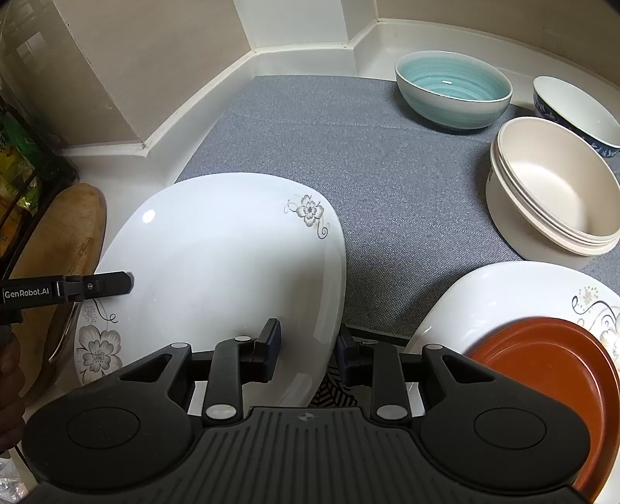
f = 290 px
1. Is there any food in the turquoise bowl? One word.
No
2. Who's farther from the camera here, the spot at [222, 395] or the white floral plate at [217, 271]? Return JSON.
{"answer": "white floral plate at [217, 271]"}
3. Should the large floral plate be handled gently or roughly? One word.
Gently
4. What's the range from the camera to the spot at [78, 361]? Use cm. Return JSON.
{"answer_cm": 14.6}
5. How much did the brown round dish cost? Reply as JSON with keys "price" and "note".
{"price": null, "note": "The price can't be told from the photo."}
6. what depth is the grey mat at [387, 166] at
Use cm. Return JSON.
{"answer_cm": 22.9}
